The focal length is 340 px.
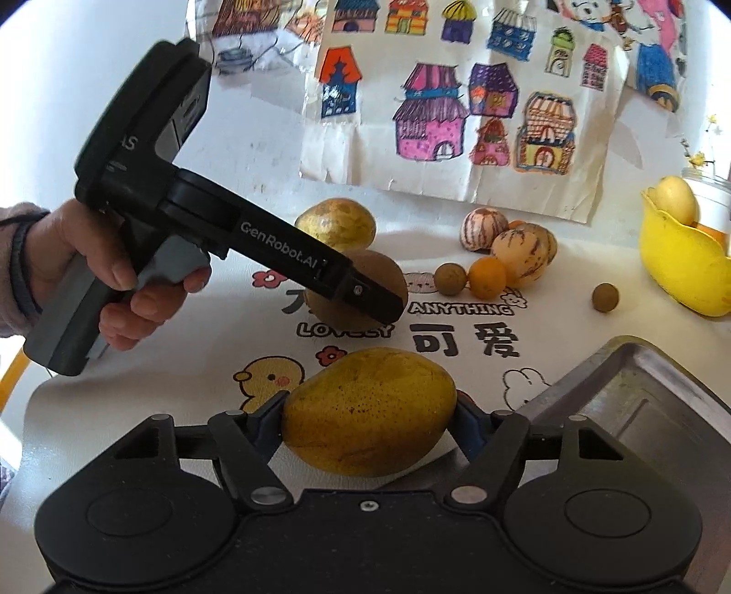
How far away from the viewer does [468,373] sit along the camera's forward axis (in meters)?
0.217

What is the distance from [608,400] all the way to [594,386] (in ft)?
0.053

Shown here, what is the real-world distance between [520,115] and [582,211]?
0.159m

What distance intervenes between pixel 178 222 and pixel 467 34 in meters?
0.330

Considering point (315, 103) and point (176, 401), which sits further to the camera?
point (315, 103)

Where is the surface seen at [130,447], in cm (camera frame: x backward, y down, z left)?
(-6.4, 3.2, 5.8)

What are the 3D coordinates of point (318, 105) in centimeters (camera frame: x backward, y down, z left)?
(-30.7, -22.0, 5.3)

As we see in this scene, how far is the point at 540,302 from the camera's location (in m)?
0.282

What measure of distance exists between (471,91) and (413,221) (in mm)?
168

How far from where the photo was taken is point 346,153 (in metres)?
0.332

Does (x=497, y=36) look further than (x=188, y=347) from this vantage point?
Yes

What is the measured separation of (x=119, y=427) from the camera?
0.531 ft

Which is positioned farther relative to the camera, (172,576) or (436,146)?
(436,146)

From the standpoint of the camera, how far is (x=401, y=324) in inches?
9.88

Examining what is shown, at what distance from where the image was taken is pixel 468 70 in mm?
275

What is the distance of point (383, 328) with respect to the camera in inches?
9.71

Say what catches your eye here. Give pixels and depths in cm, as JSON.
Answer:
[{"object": "metal tray", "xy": [640, 402], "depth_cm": 19.0}, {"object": "yellow mango", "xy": [368, 409], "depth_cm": 10.7}]

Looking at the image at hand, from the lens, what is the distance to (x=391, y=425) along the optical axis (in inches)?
4.11
